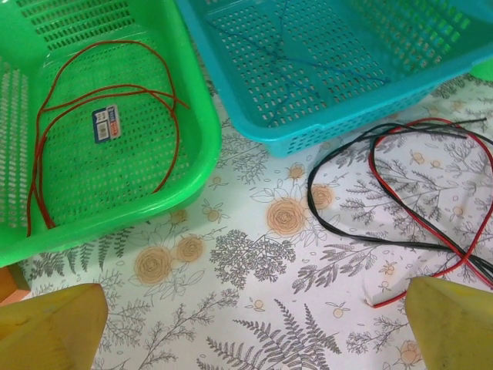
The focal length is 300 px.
Input: Which lateral side of the wooden block at pixel (14, 288), as seen in the photo, are the fingertips on?
Output: right
Input: On screen, must the wooden block at pixel (14, 288) move down or up to reach the small label at pixel (105, 119)?
Output: up
Input: Which lateral direction decreases the gripper's distance from the green basket at pixel (98, 185)?
Output: left
Input: is the robot's hand on the left or right of the blue basket at pixel (305, 71) in this shot?
Output: left
